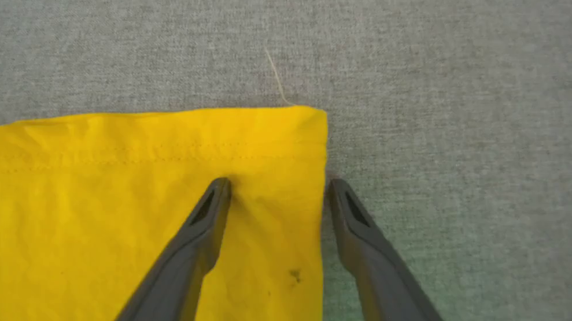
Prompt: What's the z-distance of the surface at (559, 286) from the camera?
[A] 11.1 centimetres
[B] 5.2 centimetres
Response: A

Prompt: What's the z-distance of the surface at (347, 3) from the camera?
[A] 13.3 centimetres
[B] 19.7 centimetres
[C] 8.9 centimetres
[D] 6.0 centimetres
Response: A

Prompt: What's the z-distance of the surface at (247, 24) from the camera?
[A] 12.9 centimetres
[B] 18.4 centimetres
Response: A

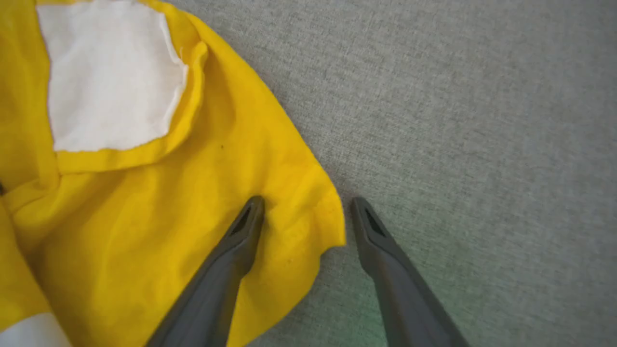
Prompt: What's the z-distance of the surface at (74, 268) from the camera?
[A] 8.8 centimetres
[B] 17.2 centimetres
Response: A

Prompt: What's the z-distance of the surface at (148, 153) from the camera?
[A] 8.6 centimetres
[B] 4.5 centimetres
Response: A

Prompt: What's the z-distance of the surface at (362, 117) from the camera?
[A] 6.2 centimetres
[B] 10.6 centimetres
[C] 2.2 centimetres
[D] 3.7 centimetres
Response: B

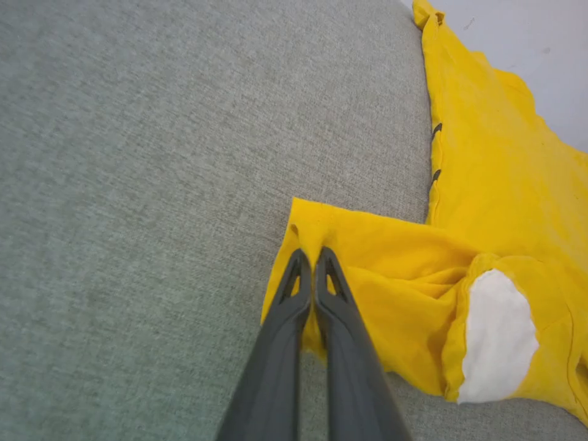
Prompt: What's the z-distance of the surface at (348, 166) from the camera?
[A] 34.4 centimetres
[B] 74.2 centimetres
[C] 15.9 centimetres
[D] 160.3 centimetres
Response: C

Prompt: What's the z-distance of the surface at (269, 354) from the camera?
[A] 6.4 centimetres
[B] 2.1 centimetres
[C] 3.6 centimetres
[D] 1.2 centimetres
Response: A

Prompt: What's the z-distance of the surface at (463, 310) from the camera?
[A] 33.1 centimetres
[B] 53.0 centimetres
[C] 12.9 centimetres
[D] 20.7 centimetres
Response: C

